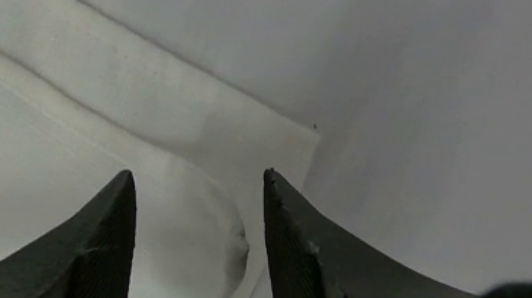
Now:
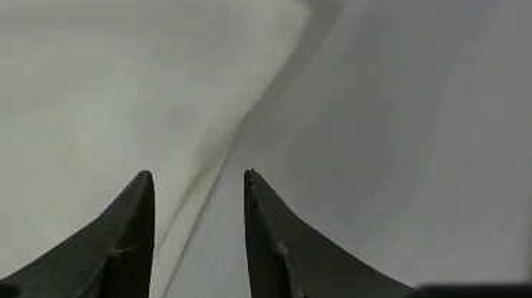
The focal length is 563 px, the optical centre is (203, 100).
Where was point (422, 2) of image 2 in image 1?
[427, 151]
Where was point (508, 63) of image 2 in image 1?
[515, 210]
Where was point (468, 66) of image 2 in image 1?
[475, 213]
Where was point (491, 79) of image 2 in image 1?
[498, 226]
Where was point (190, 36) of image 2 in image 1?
[195, 186]
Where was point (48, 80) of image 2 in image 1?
hidden
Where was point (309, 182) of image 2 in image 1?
out of view
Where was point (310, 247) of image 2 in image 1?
on the gripper
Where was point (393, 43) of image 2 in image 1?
[399, 192]
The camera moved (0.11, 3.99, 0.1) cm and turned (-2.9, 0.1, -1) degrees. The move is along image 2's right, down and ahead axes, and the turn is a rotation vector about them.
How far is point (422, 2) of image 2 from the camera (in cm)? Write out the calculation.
Match in image 1: (427, 151)
Lens distortion: small
Corrected for the turn = (427, 151) rotated by (2.9, -0.1, 1) degrees = (424, 126)
Shift in y = 126 - 2 = 124 px
Pixels from centre = 126 - 100 = 26 px
Depth = (focal length * move down - pixels from centre * move ahead) / shift = (563 * 3.99 - 26 * 0.1) / 124 = (2246.37 - 2.6) / 124 = 2243.77 / 124 = 18.1 cm
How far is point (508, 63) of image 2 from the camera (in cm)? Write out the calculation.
Match in image 1: (515, 210)
Lens distortion: small
Corrected for the turn = (515, 210) rotated by (2.9, -0.1, 1) degrees = (509, 186)
Shift in y = 186 - 63 = 123 px
Pixels from centre = 186 - 100 = 86 px
Depth = (focal length * move down - pixels from centre * move ahead) / shift = (563 * 3.99 - 86 * 0.1) / 123 = (2246.37 - 8.6) / 123 = 2237.77 / 123 = 18.2 cm
